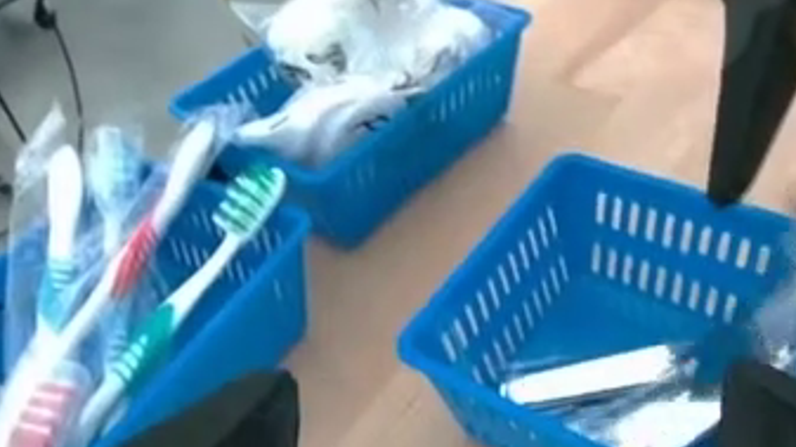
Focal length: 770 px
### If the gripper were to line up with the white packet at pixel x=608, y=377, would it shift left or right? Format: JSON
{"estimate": "right"}

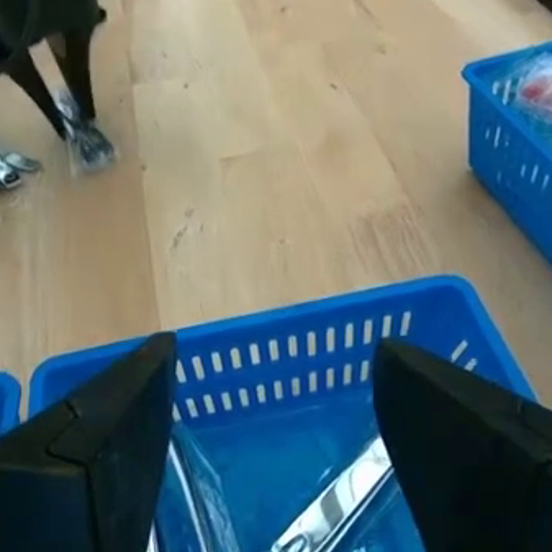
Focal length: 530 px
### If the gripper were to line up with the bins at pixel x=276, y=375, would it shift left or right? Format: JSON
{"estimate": "right"}

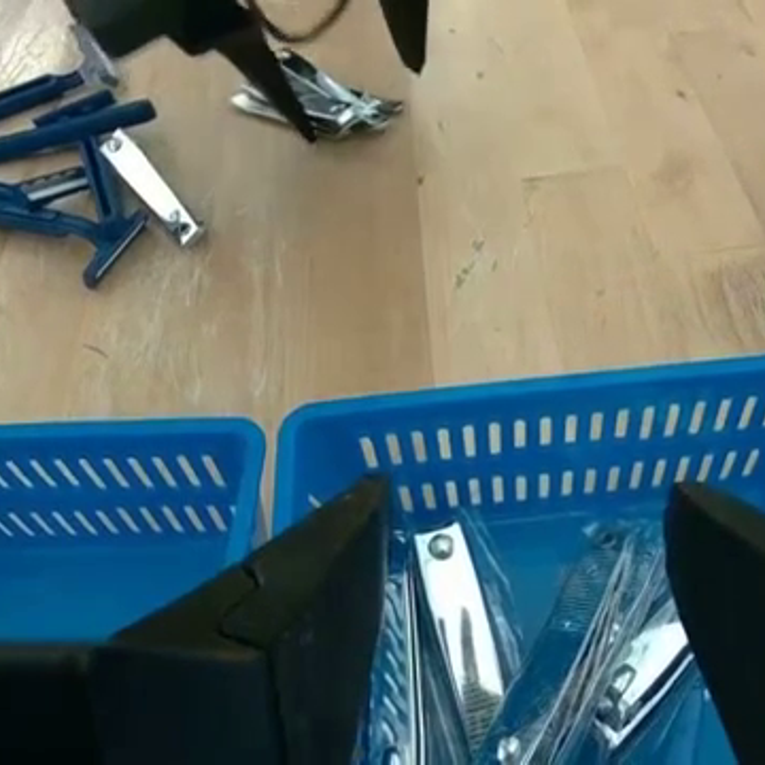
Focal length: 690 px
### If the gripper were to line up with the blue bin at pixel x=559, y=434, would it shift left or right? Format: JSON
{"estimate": "right"}

